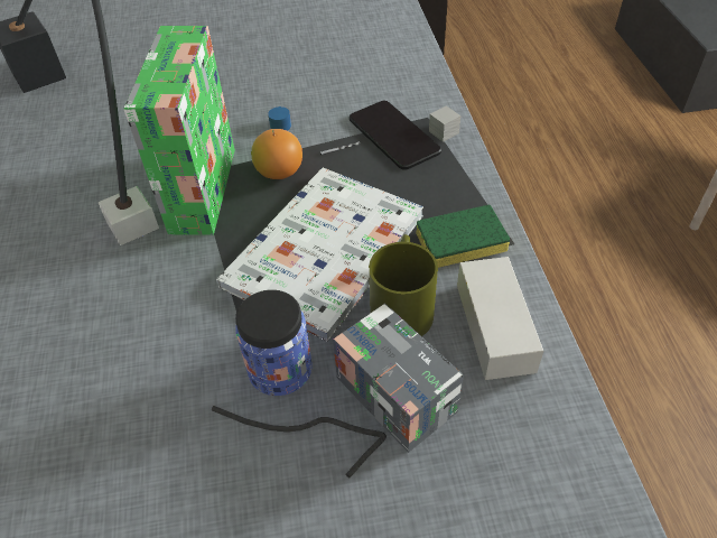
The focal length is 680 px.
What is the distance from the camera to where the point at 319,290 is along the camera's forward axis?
82.9 centimetres

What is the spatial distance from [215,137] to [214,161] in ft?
0.113

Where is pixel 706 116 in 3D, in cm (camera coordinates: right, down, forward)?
(127.3, -55.9, 249.1)

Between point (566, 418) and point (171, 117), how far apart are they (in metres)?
0.548

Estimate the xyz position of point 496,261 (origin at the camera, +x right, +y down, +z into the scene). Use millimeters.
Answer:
(165, -9, 814)

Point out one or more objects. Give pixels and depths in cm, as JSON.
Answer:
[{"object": "phone", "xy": [394, 135], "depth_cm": 103.4}, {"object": "book", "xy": [323, 248], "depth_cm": 87.5}, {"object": "box", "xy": [183, 129], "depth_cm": 78.6}, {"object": "mug", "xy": [404, 275], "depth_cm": 81.9}]

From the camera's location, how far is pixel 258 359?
0.697 meters

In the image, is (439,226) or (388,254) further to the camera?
(439,226)

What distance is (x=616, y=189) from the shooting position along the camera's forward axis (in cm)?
225.3

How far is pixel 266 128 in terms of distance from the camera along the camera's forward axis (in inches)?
42.06

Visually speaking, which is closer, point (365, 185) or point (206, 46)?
point (206, 46)

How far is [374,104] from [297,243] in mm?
324

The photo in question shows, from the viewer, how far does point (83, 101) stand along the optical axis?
1.131m

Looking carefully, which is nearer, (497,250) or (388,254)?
(388,254)

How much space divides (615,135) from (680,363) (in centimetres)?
96.3

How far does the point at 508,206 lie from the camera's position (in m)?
0.938

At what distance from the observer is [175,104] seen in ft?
2.518

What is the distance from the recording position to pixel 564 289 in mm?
1988
